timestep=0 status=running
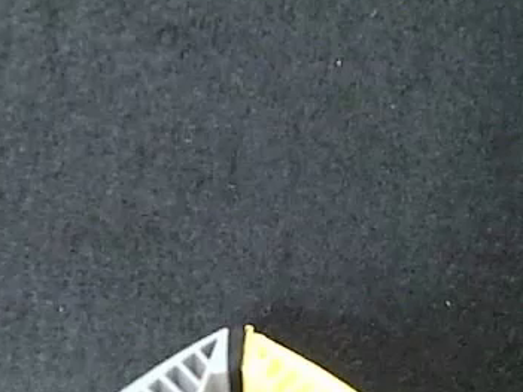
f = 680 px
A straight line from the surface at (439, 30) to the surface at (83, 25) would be 2.7 inches long.
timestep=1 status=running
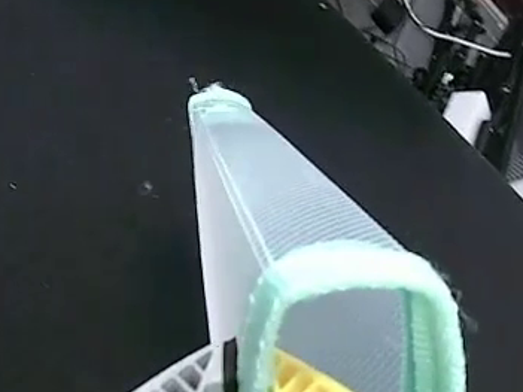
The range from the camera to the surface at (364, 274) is 4.4 inches.
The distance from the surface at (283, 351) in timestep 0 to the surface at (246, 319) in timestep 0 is 0.6 inches.
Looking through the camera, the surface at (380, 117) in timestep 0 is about 5.3 inches away.
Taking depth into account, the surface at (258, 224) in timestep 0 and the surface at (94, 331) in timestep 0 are 1.5 inches apart.
